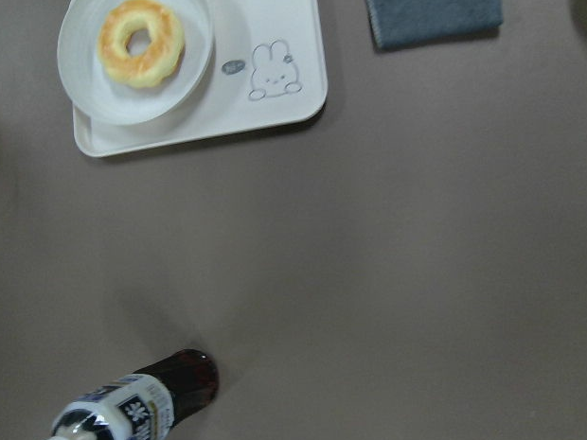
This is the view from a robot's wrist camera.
Where along the depth axis is the spot at pixel [8, 253], counting from the camera?
A. 0.546 m
B. 0.941 m
A
Where along the depth axis is the spot at pixel [80, 378], counting from the camera?
A. 1.009 m
B. 0.508 m
C. 0.360 m
D. 0.716 m
B
Where along the depth axis is the spot at pixel [97, 101], counting from the camera?
A. 0.520 m
B. 1.685 m
C. 0.936 m
A
